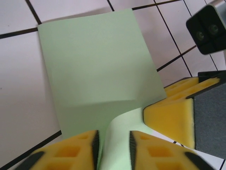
**Question:** Let me know the depth of pixel (42, 49). I need it in centimetres. Number only.
**Answer:** 13.6

**Question:** The sheet near (95, 63) and pixel (36, 106): which one is nearer to the camera?
**Answer:** pixel (36, 106)

**Question:** i need the depth for pixel (80, 71)
I need it in centimetres. Number only.
**Answer:** 15.0

**Question:** How far is it from pixel (209, 26) over to the sheet near (95, 63), in centimetres? Number only.
**Answer:** 11.7

**Question:** When you look at this picture and think about how far things are from the camera, which would you say is nearer, pixel (213, 24) or pixel (59, 40)?
**Answer:** pixel (213, 24)

